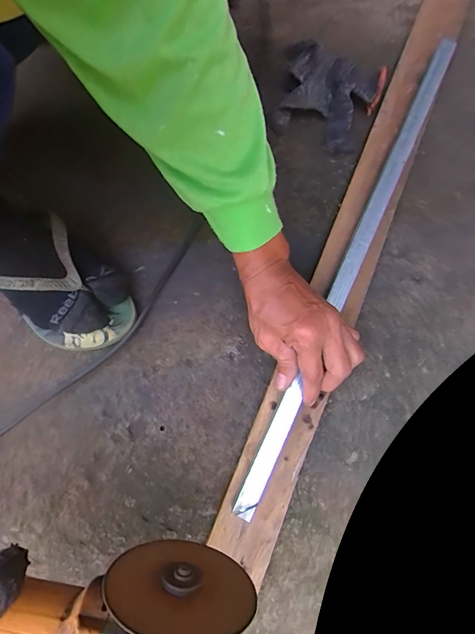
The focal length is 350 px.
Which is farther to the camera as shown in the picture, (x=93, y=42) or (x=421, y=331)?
(x=421, y=331)

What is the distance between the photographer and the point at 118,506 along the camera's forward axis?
0.363m

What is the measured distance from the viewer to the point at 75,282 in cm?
37.5

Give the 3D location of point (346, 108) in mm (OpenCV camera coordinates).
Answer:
(135, -259, 433)

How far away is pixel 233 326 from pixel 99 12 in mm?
284

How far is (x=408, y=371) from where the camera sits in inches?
15.11

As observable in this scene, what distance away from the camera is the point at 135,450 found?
0.375 meters

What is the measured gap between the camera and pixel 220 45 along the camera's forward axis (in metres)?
0.225

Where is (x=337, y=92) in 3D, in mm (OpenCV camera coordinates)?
(127, -286, 443)

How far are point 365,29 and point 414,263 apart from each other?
1.208 ft

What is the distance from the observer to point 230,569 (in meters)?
0.265

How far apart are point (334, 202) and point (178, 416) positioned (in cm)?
31.4

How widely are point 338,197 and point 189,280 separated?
21.1 cm

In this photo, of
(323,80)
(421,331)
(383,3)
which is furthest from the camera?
(383,3)

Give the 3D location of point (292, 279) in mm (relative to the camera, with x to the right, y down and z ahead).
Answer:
(51, -35, 324)

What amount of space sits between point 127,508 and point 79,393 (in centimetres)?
13.3

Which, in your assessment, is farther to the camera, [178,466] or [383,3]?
[383,3]

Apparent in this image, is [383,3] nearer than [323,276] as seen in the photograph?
No

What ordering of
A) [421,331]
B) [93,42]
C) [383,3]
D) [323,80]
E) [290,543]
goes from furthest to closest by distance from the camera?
[383,3] > [323,80] > [421,331] > [290,543] > [93,42]

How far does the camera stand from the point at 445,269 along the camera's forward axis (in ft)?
1.335

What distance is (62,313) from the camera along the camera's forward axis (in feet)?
1.230

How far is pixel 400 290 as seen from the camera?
40.4 cm

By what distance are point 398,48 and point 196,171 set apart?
1.333ft
